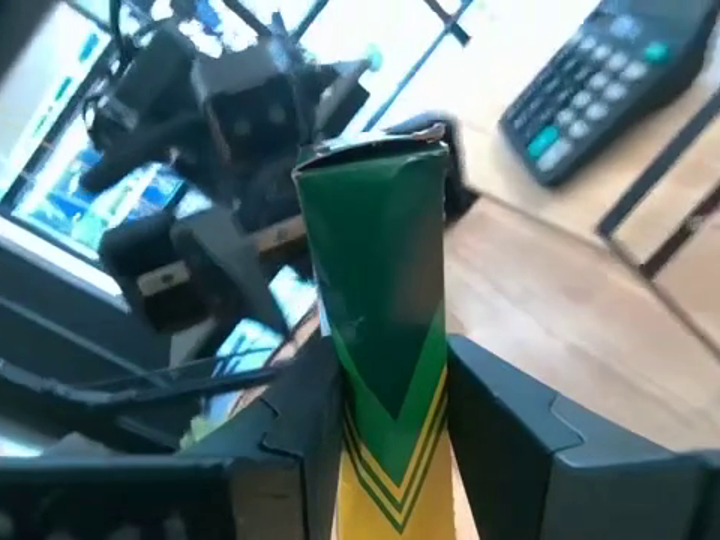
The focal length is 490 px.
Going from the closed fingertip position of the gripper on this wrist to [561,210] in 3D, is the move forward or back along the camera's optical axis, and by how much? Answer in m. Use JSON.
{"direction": "forward", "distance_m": 0.200}

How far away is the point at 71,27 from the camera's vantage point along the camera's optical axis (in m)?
2.725

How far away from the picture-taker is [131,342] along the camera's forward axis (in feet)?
8.720

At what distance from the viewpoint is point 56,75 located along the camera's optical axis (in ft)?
8.982

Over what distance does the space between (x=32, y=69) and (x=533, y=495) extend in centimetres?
341.8

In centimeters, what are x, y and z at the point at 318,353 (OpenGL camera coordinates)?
(-0.8, -1.6, -9.2)

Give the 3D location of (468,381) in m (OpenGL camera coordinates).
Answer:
(0.019, -0.020, -0.087)

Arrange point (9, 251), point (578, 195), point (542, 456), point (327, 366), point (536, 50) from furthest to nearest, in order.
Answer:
1. point (9, 251)
2. point (536, 50)
3. point (578, 195)
4. point (327, 366)
5. point (542, 456)

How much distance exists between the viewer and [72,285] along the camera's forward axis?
2626 mm

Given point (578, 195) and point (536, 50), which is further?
point (536, 50)

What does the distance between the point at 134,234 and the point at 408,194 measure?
0.205m

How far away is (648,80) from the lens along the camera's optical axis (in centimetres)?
28.0

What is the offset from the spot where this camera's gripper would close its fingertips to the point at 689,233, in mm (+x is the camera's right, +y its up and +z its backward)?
(156, 38, -135)

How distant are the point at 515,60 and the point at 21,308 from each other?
2.778 m

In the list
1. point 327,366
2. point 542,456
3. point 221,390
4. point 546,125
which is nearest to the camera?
point 542,456

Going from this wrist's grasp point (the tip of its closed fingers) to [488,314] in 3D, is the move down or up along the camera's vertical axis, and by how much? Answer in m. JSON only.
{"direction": "down", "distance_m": 0.028}

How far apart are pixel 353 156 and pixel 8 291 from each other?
2.986 meters

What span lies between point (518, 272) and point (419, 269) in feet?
1.551

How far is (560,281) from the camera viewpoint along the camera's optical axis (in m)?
0.474

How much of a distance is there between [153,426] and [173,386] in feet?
0.196

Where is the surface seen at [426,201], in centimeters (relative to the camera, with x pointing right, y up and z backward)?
(1.1, 1.1, -7.9)

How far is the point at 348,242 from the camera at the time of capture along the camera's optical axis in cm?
7.9

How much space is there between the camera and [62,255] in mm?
2782

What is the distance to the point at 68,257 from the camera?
279.7cm

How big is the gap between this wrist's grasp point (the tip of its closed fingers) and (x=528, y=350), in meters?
0.384

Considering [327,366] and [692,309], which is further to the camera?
[692,309]
